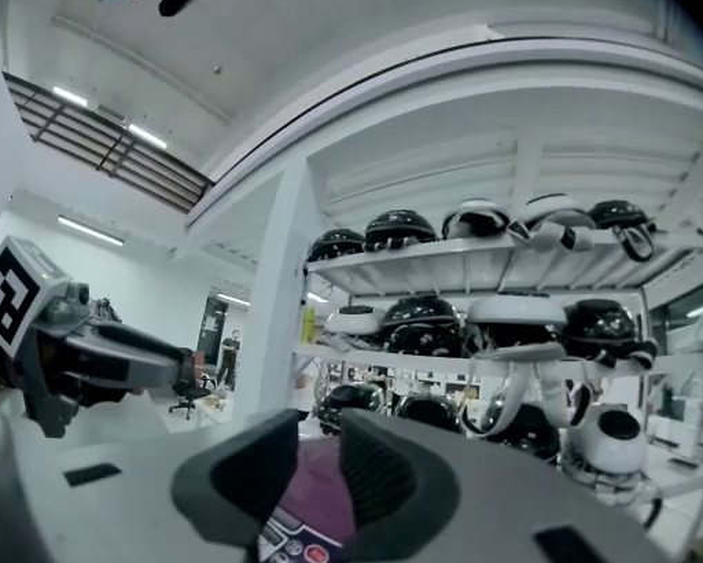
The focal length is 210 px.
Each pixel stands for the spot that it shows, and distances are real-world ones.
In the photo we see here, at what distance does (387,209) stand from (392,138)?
991 mm

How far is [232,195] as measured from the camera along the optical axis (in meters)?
1.805

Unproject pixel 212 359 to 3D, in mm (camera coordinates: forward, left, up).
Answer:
(3976, 3255, -1792)

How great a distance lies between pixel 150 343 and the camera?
140 mm

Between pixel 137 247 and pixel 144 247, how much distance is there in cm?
13.3

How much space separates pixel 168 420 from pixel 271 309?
9.747 ft

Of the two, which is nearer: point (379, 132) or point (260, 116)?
point (379, 132)

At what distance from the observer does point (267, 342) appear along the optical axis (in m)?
0.878

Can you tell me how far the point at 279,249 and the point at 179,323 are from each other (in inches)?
147.76

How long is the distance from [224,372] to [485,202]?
16.752 ft

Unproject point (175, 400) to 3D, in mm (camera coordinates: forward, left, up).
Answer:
(2568, 3168, -2121)

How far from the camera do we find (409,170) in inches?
64.27

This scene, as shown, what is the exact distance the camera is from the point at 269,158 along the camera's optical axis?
1.581 m

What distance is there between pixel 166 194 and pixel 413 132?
3.528m

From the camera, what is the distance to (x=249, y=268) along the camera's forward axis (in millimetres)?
3390

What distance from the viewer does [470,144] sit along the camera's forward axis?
4.327ft

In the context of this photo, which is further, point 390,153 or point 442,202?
point 442,202

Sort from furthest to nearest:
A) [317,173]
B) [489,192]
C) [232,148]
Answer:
[232,148] → [489,192] → [317,173]

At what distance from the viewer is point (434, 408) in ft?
2.375

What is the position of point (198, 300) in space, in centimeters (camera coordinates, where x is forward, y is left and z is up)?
(357.2, 314.5, -32.6)

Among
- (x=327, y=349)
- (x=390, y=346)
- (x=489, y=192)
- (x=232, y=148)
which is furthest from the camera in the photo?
(x=232, y=148)

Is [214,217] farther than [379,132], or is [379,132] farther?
[214,217]

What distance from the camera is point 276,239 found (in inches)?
43.56
